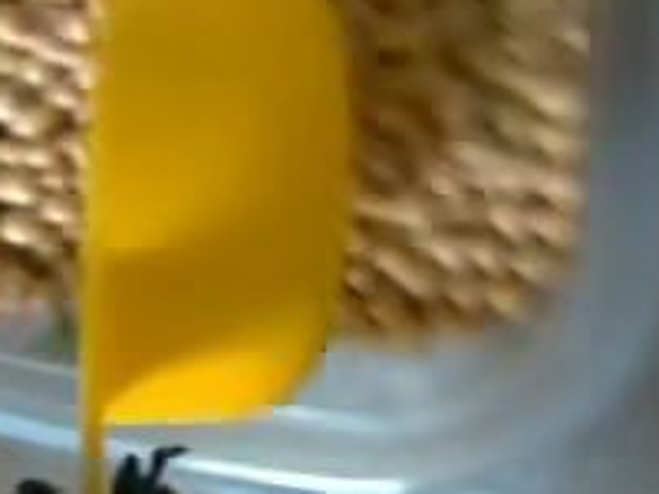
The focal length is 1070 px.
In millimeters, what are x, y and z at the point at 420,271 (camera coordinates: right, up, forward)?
(12, -4, 169)

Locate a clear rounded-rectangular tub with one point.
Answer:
(654, 110)

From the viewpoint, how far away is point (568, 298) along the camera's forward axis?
0.148 metres

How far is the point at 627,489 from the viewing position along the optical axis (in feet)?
0.733

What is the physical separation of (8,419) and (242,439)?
1.67 inches

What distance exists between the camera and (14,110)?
18.3 centimetres

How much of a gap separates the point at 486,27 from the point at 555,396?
0.051m

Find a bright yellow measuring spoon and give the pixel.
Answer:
(219, 176)

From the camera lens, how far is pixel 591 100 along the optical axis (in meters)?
0.141

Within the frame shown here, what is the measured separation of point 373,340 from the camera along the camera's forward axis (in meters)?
0.172

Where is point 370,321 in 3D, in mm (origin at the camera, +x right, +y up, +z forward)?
(5, -11, 173)

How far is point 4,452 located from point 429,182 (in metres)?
0.160

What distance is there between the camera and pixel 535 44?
0.155 meters

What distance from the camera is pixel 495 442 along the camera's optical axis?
147 millimetres

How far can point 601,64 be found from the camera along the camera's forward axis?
0.136m
